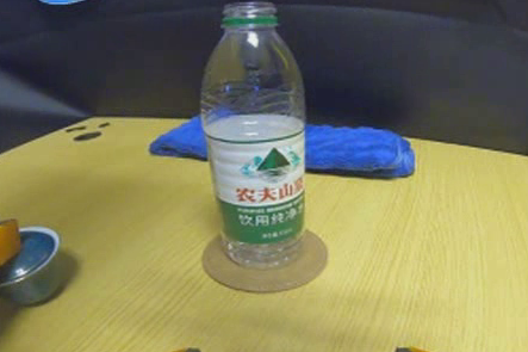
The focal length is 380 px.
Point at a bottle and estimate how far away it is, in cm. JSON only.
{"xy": [252, 79], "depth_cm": 19.3}
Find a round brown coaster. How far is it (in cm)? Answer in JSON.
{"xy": [235, 276], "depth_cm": 27.6}
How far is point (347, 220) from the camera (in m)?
0.352
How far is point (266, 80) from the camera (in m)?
0.195
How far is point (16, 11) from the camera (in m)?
0.435
